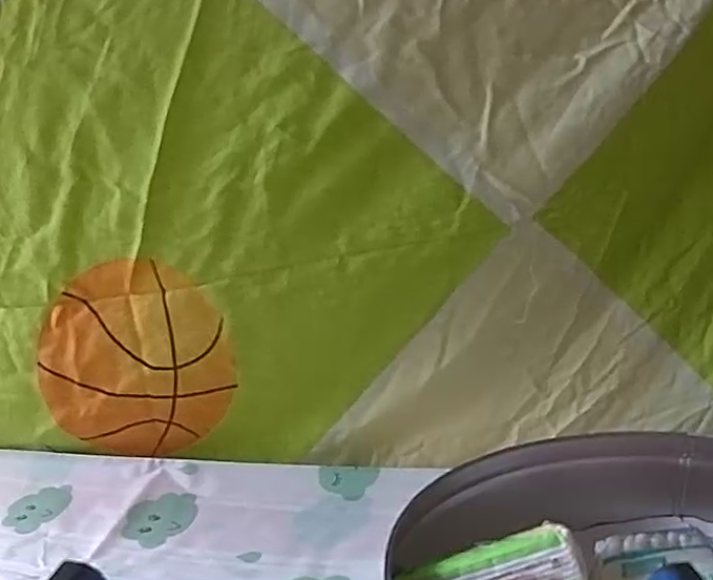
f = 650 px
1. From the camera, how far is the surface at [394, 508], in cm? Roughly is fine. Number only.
38
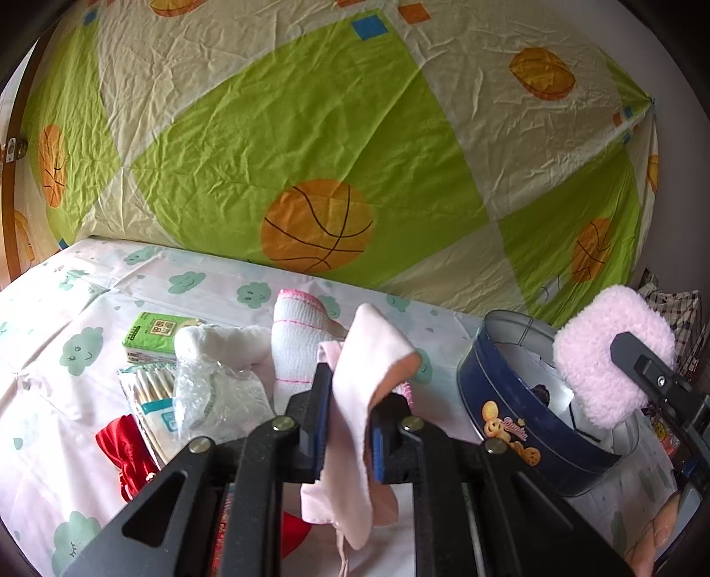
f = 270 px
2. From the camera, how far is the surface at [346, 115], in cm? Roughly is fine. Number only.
27
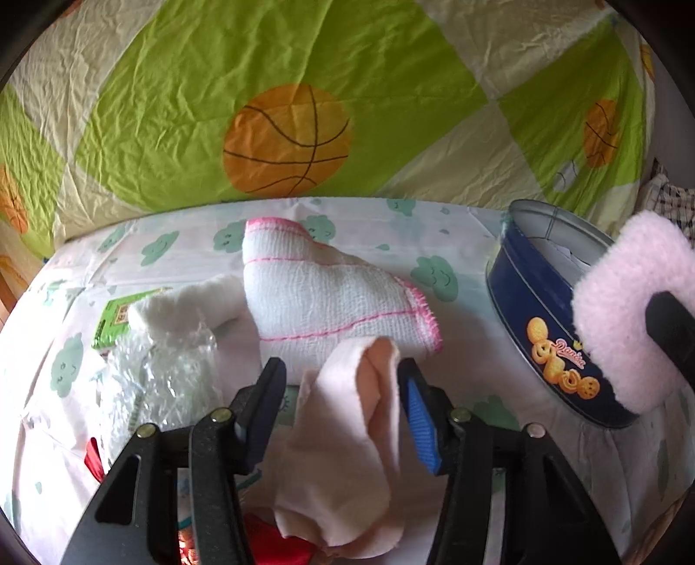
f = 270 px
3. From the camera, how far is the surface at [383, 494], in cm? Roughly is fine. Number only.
8
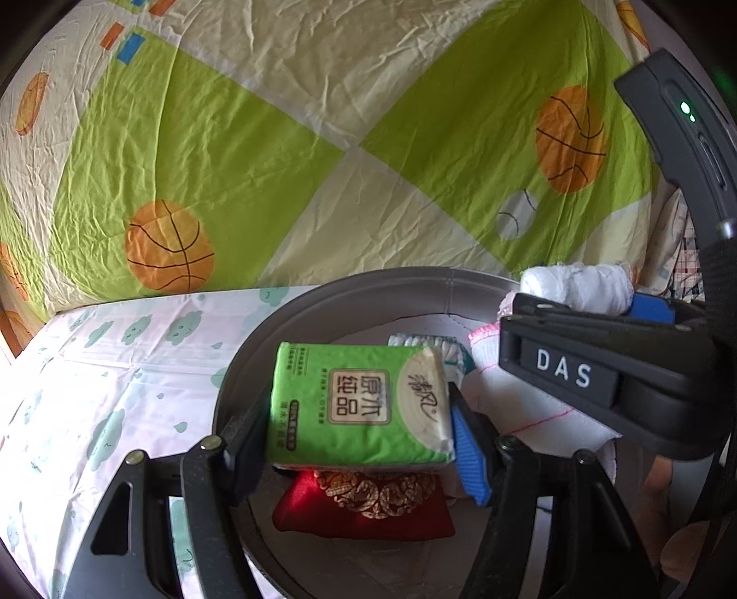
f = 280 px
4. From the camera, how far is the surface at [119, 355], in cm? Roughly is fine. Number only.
26
